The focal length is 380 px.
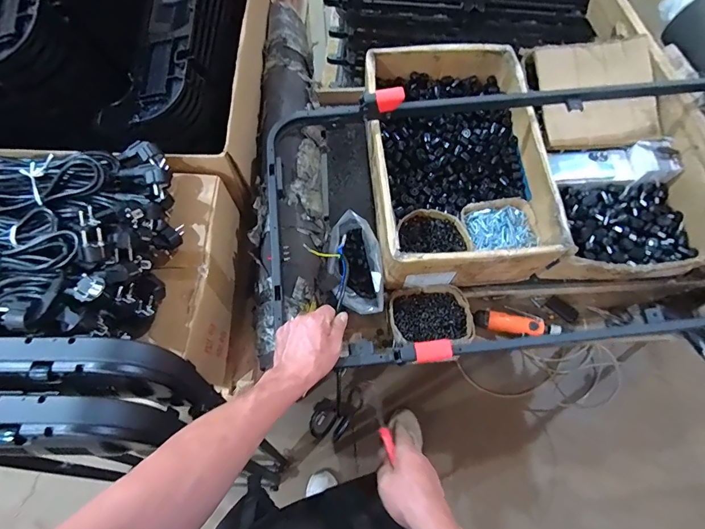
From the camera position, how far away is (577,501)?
4.203 ft

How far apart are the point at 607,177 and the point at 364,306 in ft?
2.121

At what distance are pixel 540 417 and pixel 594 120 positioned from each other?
1.068m

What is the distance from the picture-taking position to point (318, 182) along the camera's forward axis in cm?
77.6

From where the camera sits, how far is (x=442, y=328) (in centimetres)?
79.6

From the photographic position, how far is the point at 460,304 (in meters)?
0.818

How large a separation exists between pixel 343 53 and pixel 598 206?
1.208m

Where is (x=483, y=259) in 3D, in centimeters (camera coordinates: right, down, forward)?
(24.2, -1.0, 70.5)

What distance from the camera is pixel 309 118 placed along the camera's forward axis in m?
0.762

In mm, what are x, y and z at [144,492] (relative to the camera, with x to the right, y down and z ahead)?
(-192, 209, 350)

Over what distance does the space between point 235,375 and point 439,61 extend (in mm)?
845

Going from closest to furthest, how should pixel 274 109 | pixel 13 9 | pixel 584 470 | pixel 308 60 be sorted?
pixel 13 9
pixel 274 109
pixel 308 60
pixel 584 470

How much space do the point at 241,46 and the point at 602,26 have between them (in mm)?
955

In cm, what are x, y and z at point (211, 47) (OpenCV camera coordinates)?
(-27.0, -41.7, 73.2)

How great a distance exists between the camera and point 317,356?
53.2cm

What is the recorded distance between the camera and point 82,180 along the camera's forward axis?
0.586 metres

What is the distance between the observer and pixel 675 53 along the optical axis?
0.989m

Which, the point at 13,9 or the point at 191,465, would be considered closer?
the point at 191,465

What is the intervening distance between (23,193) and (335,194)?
0.599 metres

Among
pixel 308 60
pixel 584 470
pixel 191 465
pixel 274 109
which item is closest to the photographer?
pixel 191 465

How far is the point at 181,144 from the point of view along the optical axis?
0.680 metres

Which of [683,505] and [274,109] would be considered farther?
[683,505]

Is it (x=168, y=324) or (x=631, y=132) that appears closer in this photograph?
(x=168, y=324)
